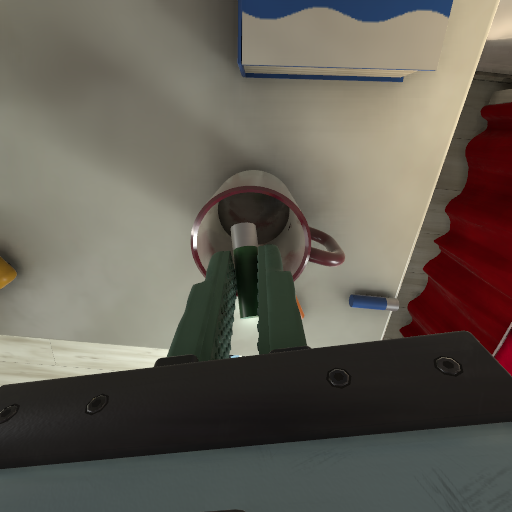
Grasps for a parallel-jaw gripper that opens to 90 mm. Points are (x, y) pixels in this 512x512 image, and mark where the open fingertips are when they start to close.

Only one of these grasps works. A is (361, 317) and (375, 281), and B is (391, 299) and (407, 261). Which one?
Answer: A

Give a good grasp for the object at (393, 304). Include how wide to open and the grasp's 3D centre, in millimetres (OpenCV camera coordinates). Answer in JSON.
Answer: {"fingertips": [[368, 314], [376, 286]], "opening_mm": 36, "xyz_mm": [127, 49, 312]}

